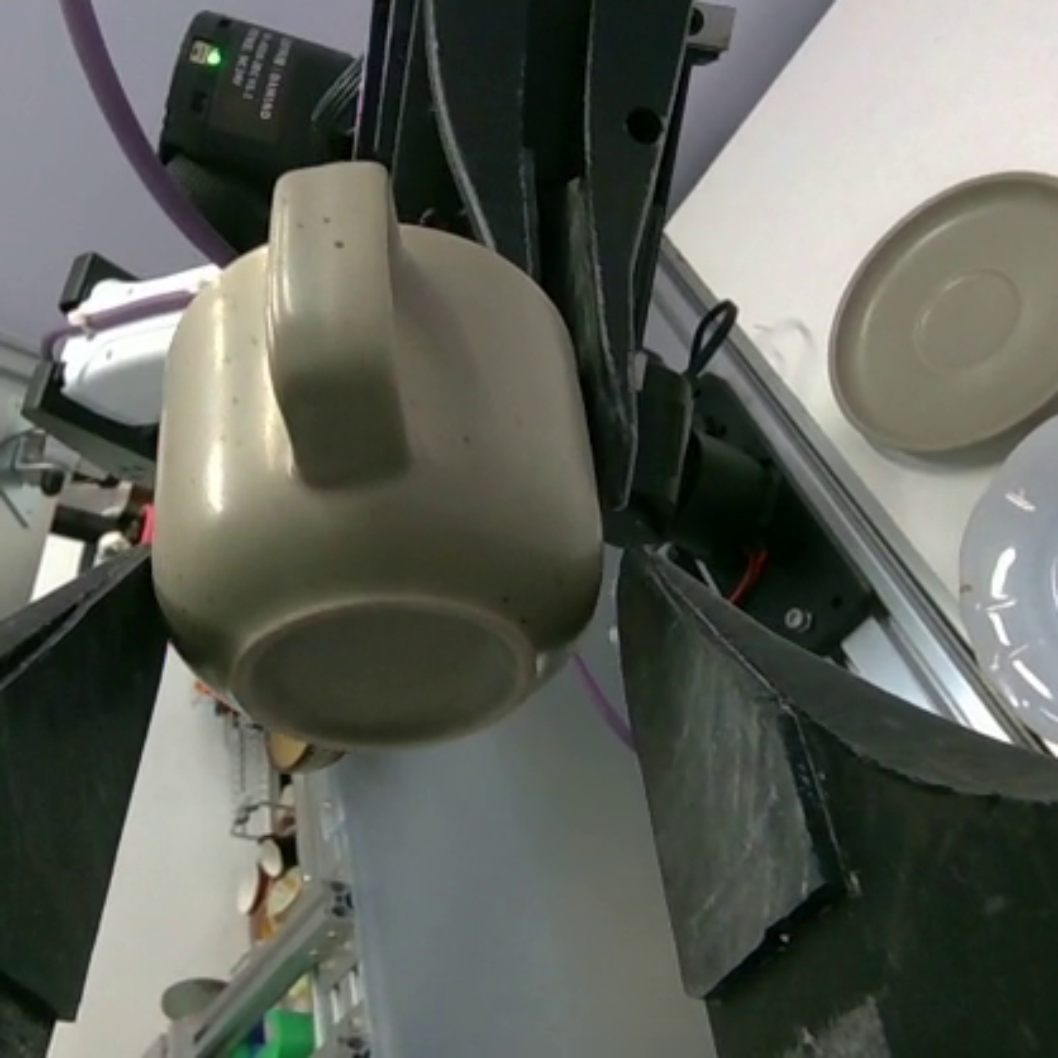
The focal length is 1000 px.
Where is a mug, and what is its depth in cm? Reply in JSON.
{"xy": [380, 545], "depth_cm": 11.7}
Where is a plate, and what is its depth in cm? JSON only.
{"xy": [980, 304], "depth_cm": 47.4}
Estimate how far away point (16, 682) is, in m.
0.095
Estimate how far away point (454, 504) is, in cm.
11.9
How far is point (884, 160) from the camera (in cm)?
57.0
